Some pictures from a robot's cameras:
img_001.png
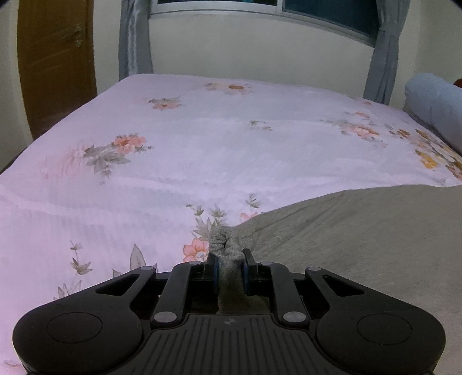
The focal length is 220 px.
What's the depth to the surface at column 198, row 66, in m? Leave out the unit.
1.219
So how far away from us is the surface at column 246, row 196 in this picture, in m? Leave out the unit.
0.230
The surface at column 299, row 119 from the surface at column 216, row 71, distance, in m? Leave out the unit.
1.015
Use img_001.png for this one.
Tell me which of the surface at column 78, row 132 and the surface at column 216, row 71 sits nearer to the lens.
surface at column 78, row 132
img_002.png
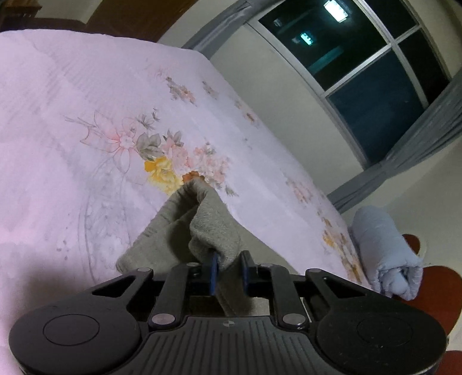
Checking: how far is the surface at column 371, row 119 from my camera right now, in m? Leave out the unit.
1.593
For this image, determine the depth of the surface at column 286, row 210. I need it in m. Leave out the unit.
0.546
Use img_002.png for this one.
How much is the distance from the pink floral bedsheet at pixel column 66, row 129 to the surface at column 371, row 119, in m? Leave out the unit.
2.044
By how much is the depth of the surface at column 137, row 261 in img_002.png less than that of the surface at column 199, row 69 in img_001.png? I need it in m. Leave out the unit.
1.076
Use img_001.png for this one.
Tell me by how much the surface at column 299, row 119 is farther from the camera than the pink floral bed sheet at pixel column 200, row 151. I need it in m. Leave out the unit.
0.138
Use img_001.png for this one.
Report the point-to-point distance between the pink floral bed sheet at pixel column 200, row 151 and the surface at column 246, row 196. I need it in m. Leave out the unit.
0.113
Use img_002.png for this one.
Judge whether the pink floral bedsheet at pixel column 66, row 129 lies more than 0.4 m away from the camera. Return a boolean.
false
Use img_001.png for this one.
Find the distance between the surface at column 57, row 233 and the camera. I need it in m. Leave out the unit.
0.163
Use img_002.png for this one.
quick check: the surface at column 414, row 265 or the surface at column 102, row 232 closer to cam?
surface at column 102, row 232
